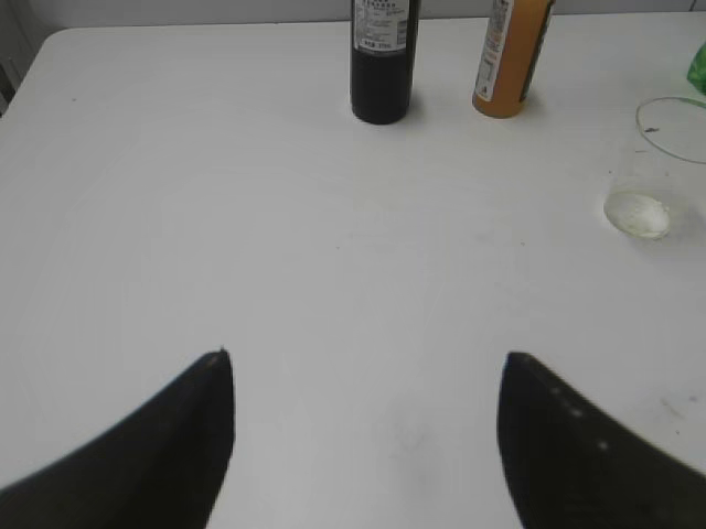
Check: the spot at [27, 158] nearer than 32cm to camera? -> No.
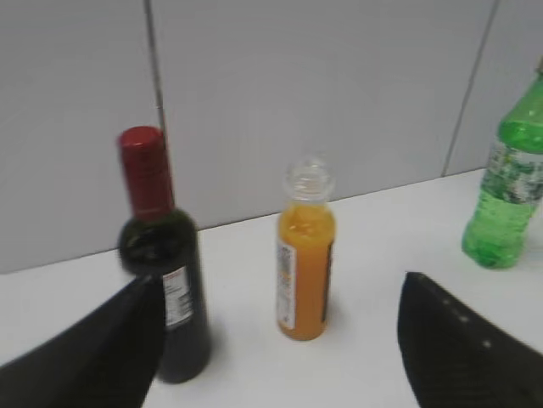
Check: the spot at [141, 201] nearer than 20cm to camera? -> No.
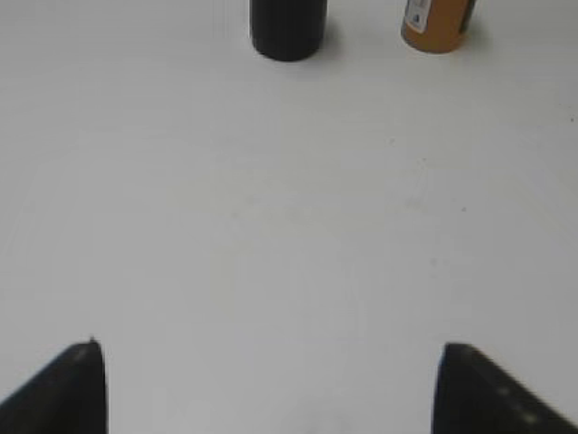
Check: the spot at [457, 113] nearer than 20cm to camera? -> No.
